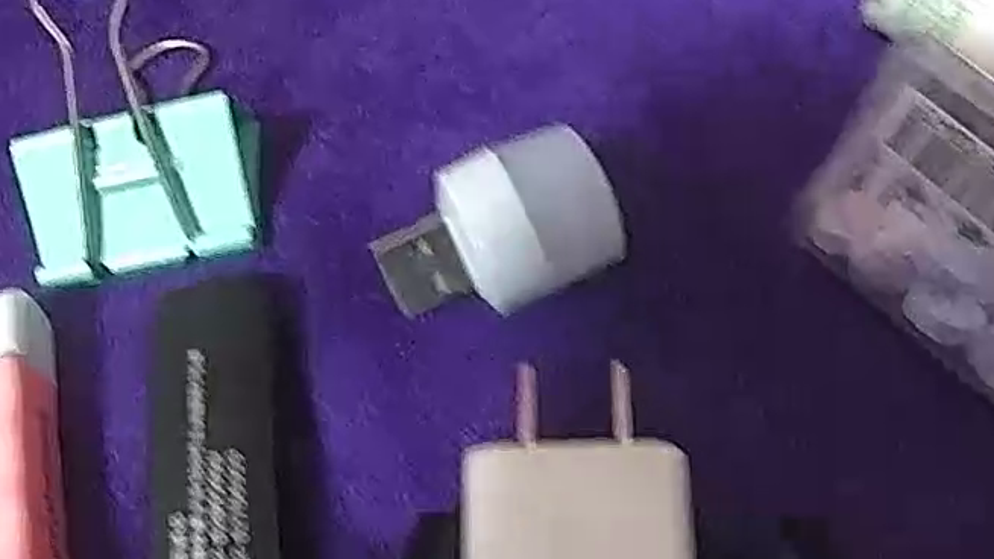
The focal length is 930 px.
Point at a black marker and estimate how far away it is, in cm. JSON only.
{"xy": [219, 500], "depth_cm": 11.7}
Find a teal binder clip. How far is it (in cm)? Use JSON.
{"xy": [135, 189], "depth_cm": 13.8}
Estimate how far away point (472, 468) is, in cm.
10.9
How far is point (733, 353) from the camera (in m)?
0.143
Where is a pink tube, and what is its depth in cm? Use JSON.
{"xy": [29, 530], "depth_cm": 11.0}
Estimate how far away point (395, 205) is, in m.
0.153
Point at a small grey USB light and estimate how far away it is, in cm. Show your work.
Pixel: (507, 219)
Endpoints: (385, 280), (608, 178)
Size in the image = sqrt((608 - 385)**2 + (280 - 178)**2) = 245 px
True size ~ 3.6 cm
Depth = focal length * true size / size in the image = 930 * 3.6 / 245 = 13.7 cm
